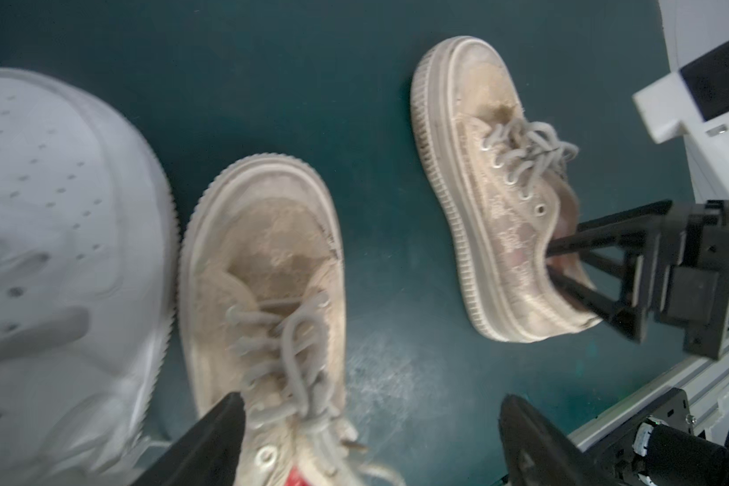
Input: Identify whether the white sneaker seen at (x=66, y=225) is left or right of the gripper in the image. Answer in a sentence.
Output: Measured against the claw, the white sneaker seen at (x=66, y=225) lies left.
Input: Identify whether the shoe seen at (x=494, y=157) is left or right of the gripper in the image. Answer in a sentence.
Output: Measured against the claw, the shoe seen at (x=494, y=157) lies right.
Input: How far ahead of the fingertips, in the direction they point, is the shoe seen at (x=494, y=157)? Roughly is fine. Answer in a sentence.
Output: Along the tool axis, the shoe seen at (x=494, y=157) sits beyond the tool tip by 0.17 m.
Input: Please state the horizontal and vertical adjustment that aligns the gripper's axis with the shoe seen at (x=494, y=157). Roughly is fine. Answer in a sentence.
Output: The in-plane displacement from the gripper axis to the shoe seen at (x=494, y=157) amounts to 0.09 m right and 0.04 m up.
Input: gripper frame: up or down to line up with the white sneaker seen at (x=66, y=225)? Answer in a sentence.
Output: For pointing at the white sneaker seen at (x=66, y=225), the required vertical shift in the gripper's frame is up.
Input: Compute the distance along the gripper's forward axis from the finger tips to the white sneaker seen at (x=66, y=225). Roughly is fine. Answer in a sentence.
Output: To be level with the white sneaker seen at (x=66, y=225), the gripper must still advance 0.05 m.
